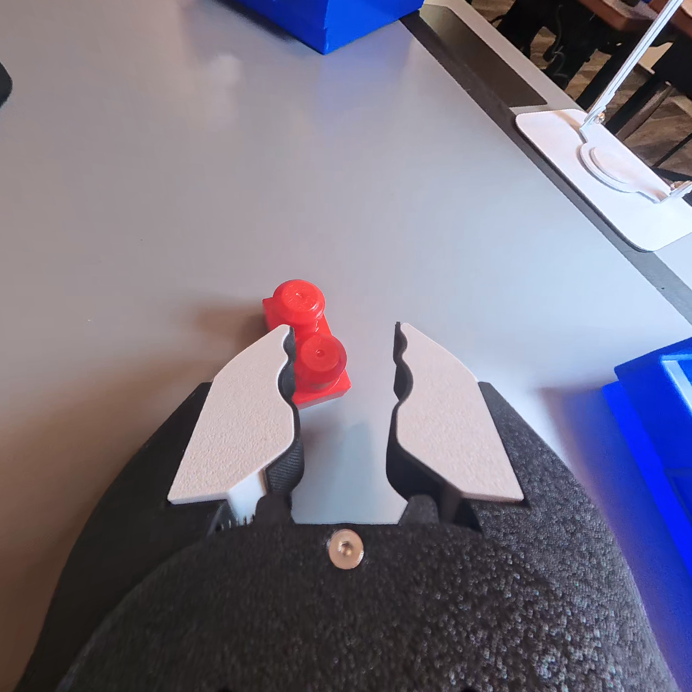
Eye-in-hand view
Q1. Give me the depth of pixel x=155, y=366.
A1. ~0.155m

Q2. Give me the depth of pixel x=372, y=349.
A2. ~0.189m

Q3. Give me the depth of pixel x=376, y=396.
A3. ~0.176m

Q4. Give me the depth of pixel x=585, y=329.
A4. ~0.239m

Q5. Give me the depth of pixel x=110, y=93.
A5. ~0.229m

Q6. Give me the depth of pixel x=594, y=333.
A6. ~0.239m

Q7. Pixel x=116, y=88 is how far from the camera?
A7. ~0.233m

